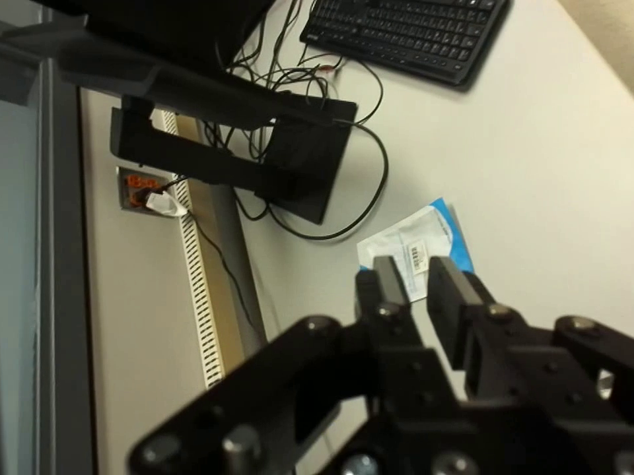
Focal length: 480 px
- Work out how far point (439, 250) is from the camera's viewpoint. Give it in cm.
- 72.7 cm
- Which one is closer up, point (203, 212) or the desk located at (563, 197)?
- the desk located at (563, 197)
- Could you tell me how far apart the desk located at (563, 197) and point (439, 250) really are, in cm?
- 18.7 cm
- State how much farther from the camera point (115, 233) is than point (420, 250). Give it in cm.
- 29.7 cm
